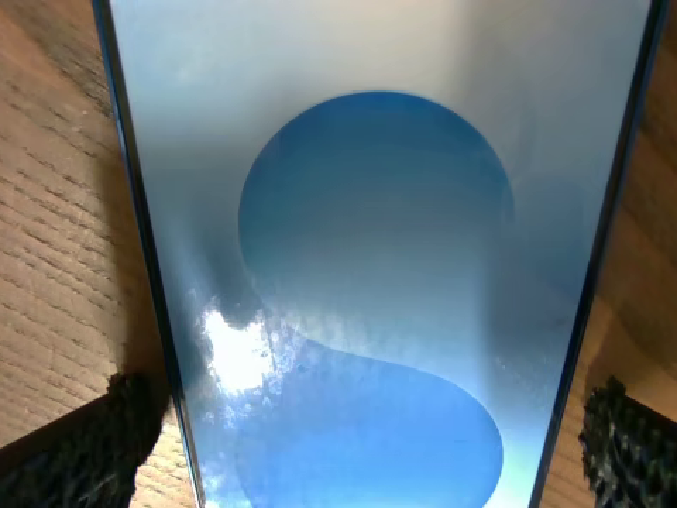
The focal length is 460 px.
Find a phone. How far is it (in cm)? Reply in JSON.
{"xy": [378, 141], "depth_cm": 7.1}
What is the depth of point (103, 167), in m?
0.075
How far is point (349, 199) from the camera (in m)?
0.075
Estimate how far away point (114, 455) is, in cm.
7.0
